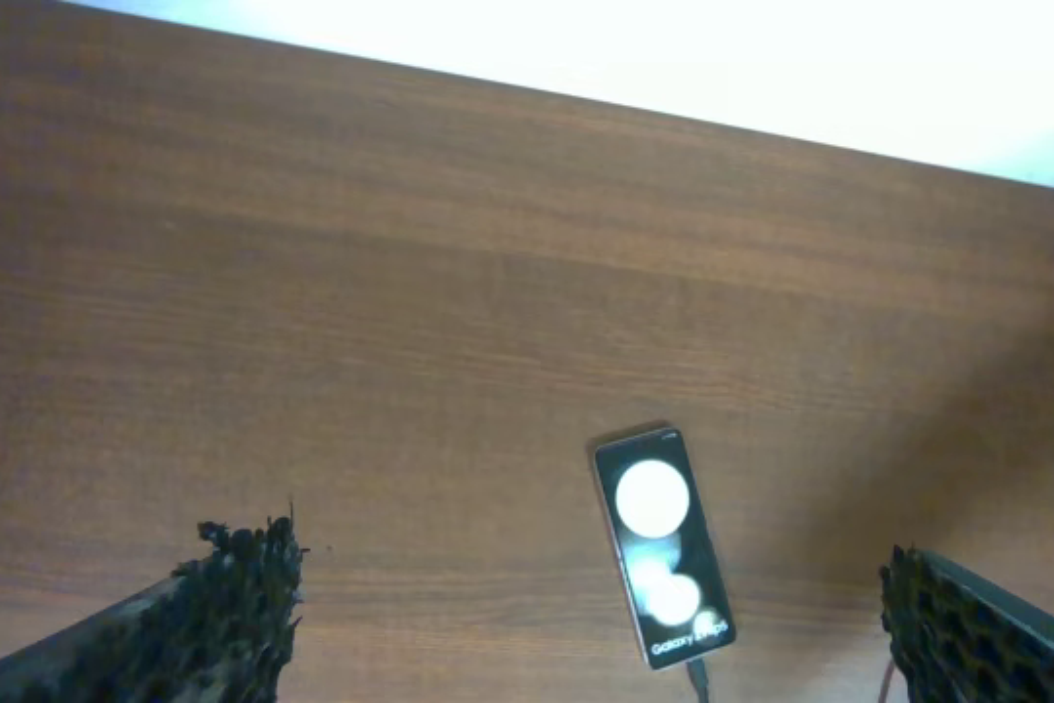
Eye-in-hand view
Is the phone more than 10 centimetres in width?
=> no
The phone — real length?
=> 16 centimetres
